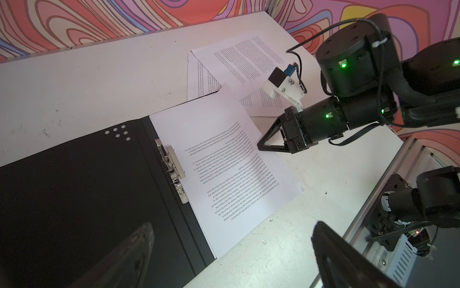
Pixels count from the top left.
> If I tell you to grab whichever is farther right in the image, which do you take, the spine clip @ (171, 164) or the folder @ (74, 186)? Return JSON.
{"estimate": "the spine clip"}
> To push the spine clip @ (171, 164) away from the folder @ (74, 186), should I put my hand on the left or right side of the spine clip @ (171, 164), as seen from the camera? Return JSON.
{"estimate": "left"}
